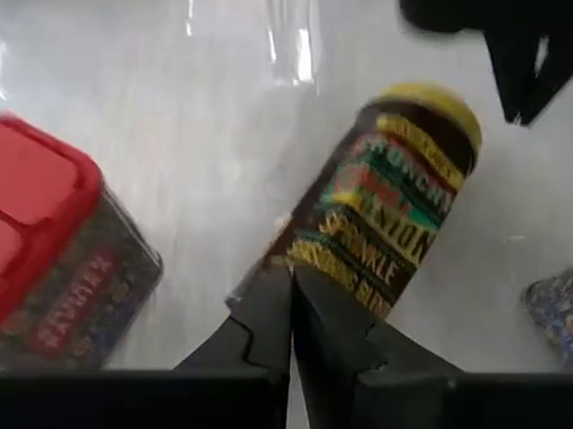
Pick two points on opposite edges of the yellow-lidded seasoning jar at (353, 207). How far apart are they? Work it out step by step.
Physical size ≈ 4.4 cm
Opposite edges: (316, 181), (423, 256)
Size in the image = sqrt((423 - 316)^2 + (256 - 181)^2) = 131 px
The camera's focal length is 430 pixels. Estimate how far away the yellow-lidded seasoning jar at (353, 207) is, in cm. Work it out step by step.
Distance = focal length * physical size / size in the image = 430 * 4.4 / 131 = 14.4 cm
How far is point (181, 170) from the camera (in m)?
0.21
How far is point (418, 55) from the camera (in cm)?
22.9
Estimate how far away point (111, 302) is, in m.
0.15
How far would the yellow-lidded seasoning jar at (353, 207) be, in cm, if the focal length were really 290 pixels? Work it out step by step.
Distance = focal length * physical size / size in the image = 290 * 4.4 / 131 = 9.7 cm
